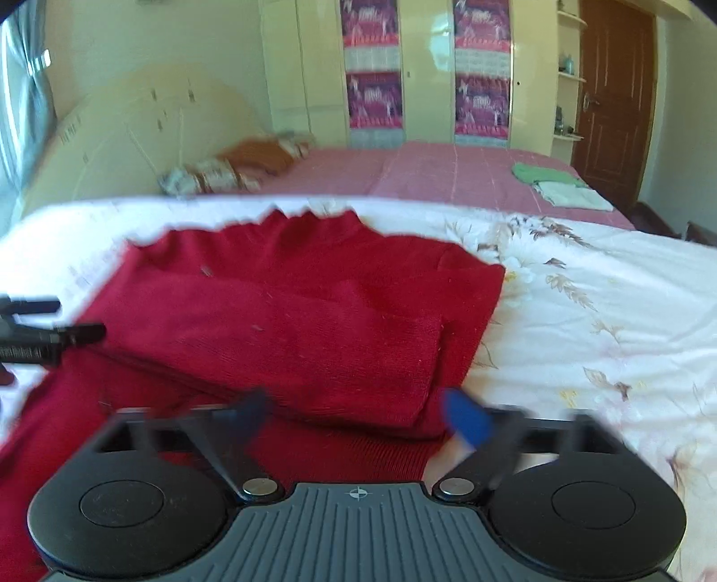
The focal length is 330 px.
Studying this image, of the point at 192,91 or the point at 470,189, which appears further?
the point at 192,91

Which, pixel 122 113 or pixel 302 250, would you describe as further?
pixel 122 113

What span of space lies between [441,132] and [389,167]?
0.980m

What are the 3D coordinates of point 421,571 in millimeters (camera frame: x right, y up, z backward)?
(9, -38, -38)

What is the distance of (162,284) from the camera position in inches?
10.57

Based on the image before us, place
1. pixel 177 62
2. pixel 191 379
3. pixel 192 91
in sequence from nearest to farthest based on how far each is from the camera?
pixel 191 379 < pixel 177 62 < pixel 192 91

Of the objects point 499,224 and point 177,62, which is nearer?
point 499,224

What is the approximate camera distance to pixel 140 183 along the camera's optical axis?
1086 millimetres

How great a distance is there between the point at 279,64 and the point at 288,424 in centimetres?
245.3

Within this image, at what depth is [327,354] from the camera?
199 mm

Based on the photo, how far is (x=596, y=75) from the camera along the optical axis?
5.312 ft

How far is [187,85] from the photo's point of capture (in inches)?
46.69

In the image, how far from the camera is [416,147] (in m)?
1.503

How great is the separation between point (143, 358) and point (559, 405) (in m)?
0.270

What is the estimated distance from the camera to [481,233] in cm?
30.5

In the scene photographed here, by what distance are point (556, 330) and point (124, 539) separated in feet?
0.811

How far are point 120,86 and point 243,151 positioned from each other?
716 mm

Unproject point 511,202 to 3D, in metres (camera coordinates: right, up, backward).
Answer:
(0.471, 0.335, -0.929)

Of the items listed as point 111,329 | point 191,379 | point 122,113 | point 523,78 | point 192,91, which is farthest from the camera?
point 523,78

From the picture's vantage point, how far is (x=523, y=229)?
0.969 ft

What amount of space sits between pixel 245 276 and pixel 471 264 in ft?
0.622

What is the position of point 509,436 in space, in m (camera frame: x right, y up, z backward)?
(0.038, -0.032, -0.074)

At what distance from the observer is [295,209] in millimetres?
371
